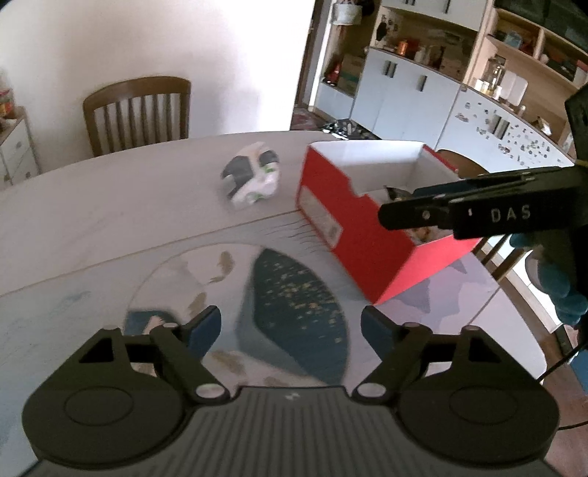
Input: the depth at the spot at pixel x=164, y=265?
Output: It's about 31.6 centimetres away.
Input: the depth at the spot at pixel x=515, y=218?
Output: It's about 9.7 centimetres away.
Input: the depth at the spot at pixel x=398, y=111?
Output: It's about 202.4 centimetres away.
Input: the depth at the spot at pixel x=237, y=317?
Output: It's about 28.7 centimetres away.
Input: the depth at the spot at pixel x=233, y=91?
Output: It's about 110.4 centimetres away.
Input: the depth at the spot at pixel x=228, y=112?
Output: It's about 117.6 centimetres away.
